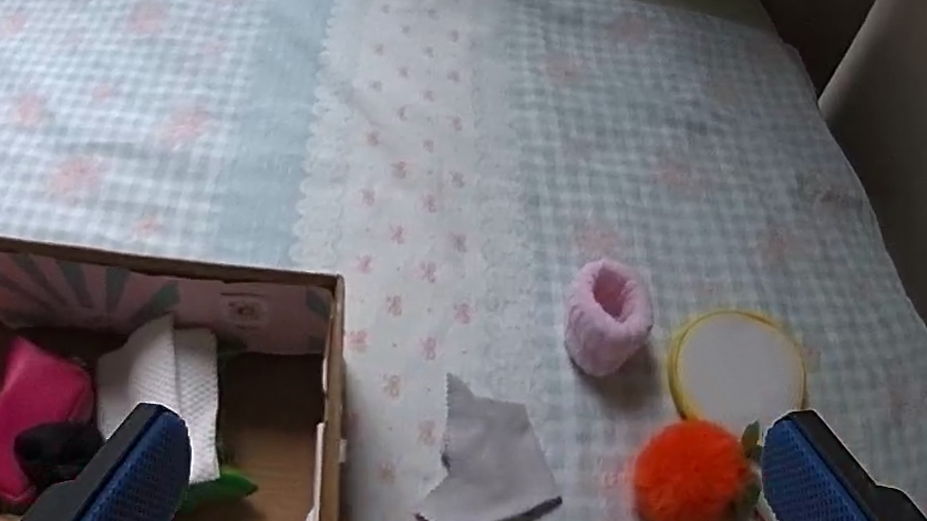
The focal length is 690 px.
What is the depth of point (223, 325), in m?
0.398
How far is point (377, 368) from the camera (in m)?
0.447
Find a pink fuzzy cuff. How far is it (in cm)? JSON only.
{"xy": [606, 329], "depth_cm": 43.2}
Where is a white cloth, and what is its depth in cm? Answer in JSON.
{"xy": [168, 373], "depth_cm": 36.2}
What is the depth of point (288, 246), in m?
0.493
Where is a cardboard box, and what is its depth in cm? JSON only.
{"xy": [279, 428], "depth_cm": 40.5}
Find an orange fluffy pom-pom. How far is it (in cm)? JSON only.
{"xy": [694, 478], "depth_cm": 37.3}
